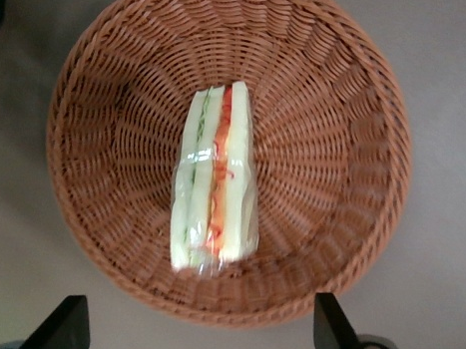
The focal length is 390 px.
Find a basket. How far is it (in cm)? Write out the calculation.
Position in the image: (328, 128)
Endpoints: (46, 147), (410, 147)
Apparent size = 410 - 46 = 364 px
True size ~ 29.0 cm
Distance from the camera = focal length * true size / apparent size = 390 * 29.0 / 364 = 31.1 cm
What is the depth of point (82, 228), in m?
0.33
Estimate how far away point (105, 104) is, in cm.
33.8
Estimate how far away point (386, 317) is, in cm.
38.6
